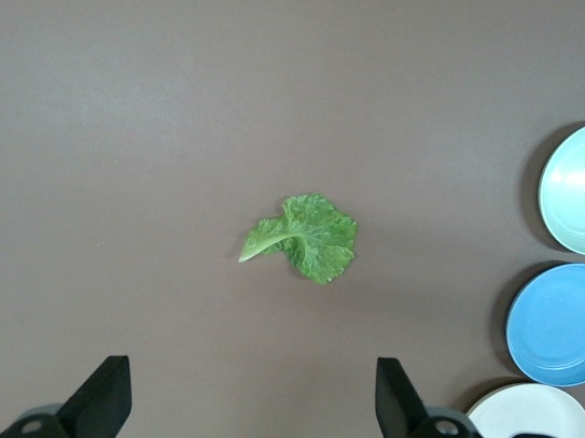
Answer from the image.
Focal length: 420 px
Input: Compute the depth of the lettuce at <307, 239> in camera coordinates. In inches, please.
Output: 23.6 in
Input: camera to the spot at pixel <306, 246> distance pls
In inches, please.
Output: 23.7 in
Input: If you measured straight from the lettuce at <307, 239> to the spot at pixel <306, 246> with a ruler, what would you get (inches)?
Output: 0.4 in
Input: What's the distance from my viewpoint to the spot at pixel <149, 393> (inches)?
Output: 24.7 in
